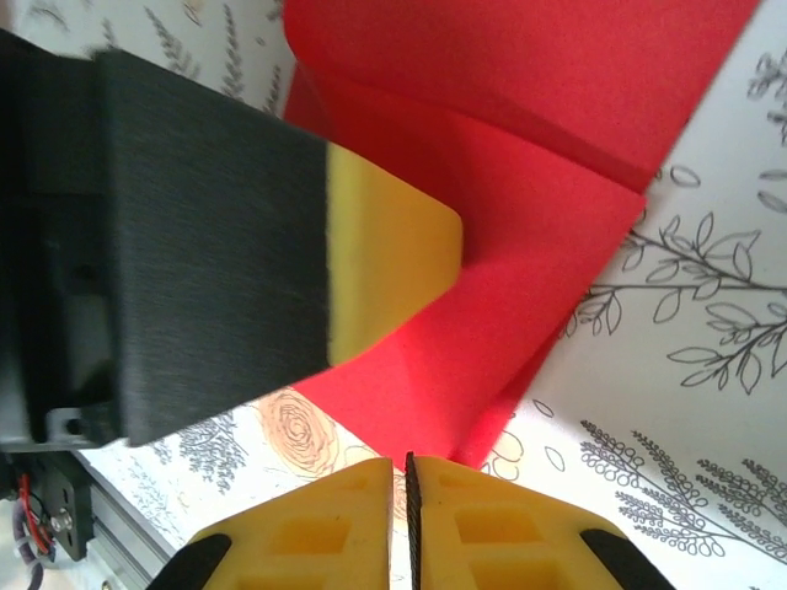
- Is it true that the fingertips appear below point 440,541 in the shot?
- No.
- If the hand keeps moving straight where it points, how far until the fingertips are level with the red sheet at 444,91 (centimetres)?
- 4.6 centimetres.
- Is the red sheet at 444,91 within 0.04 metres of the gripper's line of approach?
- No.
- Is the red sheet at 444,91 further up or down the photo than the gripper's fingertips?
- Up.
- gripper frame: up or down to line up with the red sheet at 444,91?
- Up.
